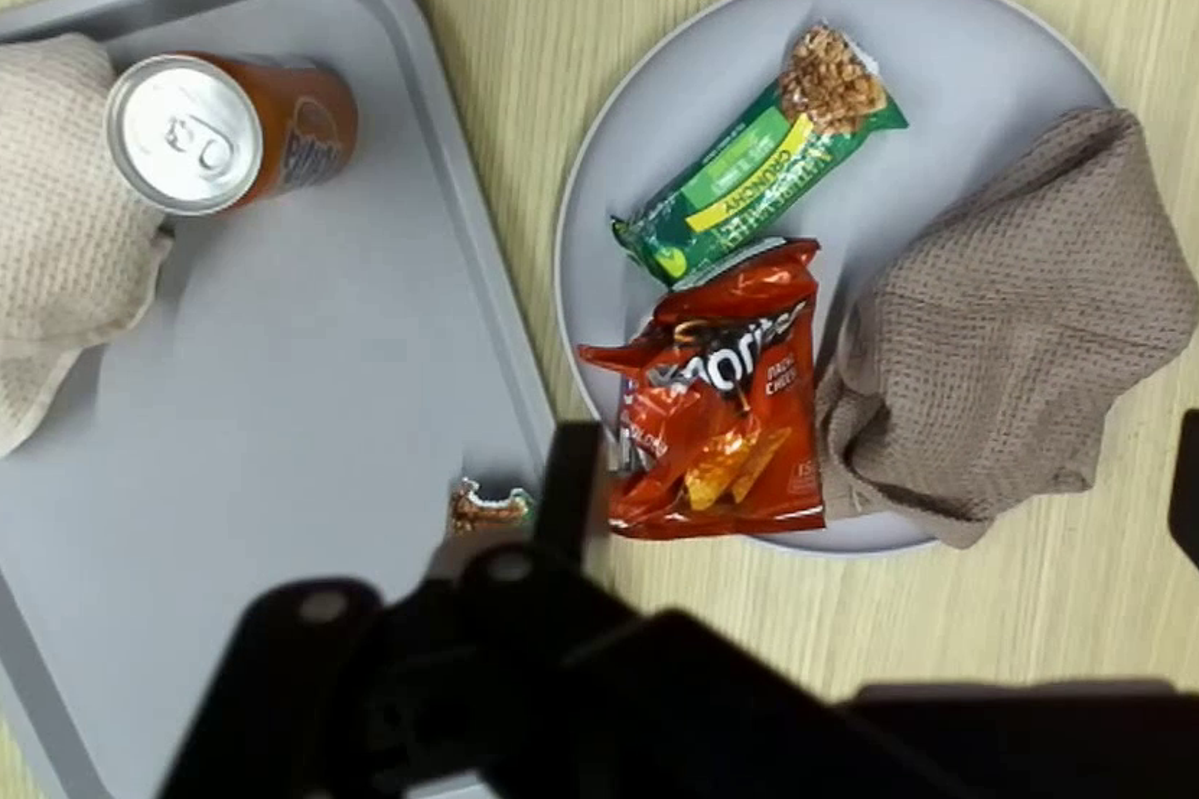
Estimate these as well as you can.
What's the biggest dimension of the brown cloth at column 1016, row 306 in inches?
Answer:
7.7
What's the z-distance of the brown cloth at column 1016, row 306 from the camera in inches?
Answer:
16.8
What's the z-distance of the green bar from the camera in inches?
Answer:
17.3
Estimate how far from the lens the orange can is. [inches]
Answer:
15.4
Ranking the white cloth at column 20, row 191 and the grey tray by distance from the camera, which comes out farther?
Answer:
grey tray
